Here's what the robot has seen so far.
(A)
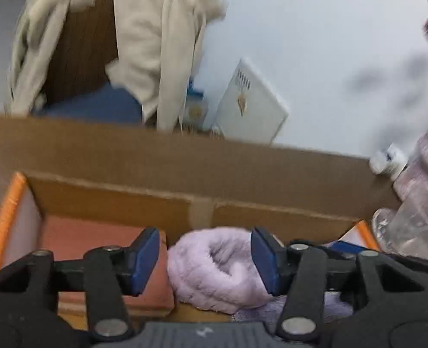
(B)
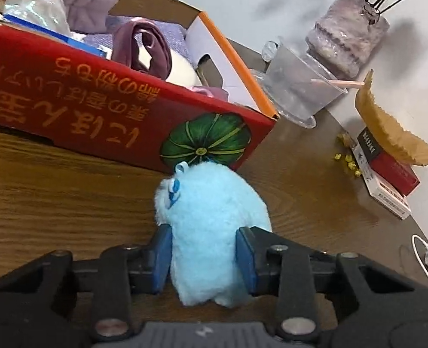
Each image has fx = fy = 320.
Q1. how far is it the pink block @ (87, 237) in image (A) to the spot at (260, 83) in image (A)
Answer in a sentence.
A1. The pink block @ (87, 237) in image (A) and the spot at (260, 83) in image (A) sit about 110.0 cm from each other.

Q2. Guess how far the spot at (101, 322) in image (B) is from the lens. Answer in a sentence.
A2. The spot at (101, 322) in image (B) appears at a camera distance of 6.2 cm.

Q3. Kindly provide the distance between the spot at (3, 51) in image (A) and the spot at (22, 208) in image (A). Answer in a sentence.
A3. The 3D distance between the spot at (3, 51) in image (A) and the spot at (22, 208) in image (A) comes to 217.3 cm.

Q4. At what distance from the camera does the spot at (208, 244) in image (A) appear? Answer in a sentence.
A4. The camera sees the spot at (208, 244) in image (A) at a depth of 22.6 cm.

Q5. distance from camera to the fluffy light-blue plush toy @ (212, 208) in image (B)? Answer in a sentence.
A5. The fluffy light-blue plush toy @ (212, 208) in image (B) has a depth from the camera of 15.0 cm.

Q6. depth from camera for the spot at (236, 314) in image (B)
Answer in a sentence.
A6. By my estimate, the spot at (236, 314) in image (B) is 16.9 cm from the camera.

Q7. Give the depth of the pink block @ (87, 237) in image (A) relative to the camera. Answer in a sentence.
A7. The pink block @ (87, 237) in image (A) is at a depth of 22.8 cm.

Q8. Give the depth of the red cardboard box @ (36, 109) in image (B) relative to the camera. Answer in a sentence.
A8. Looking through the camera, the red cardboard box @ (36, 109) in image (B) is about 15.6 cm away.

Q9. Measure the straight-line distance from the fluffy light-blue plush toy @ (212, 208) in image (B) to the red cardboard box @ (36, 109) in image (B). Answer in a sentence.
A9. The straight-line distance between the fluffy light-blue plush toy @ (212, 208) in image (B) and the red cardboard box @ (36, 109) in image (B) is 11.1 cm.

